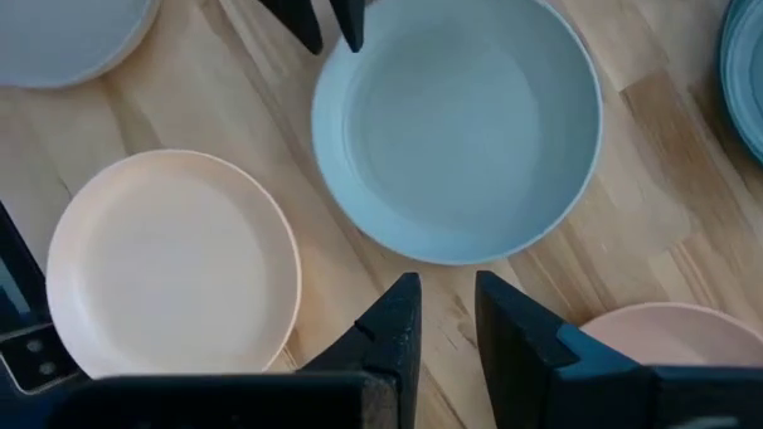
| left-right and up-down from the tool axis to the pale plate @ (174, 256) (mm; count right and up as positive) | [-191, -80] |
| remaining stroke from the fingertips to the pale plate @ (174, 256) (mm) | 185 |
